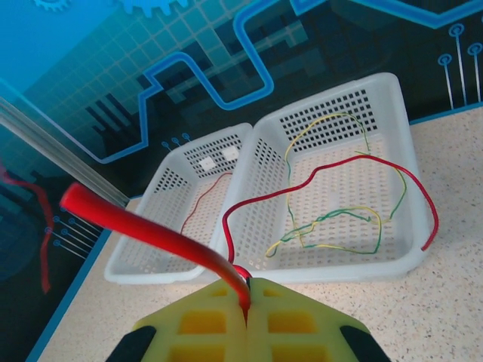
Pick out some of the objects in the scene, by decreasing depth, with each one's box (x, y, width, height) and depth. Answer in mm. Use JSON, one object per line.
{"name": "white plastic basket", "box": [104, 124, 148, 160], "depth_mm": 746}
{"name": "white plastic basket", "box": [223, 73, 206, 210], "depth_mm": 492}
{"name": "yellow-green wire", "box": [266, 207, 117, 51], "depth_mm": 480}

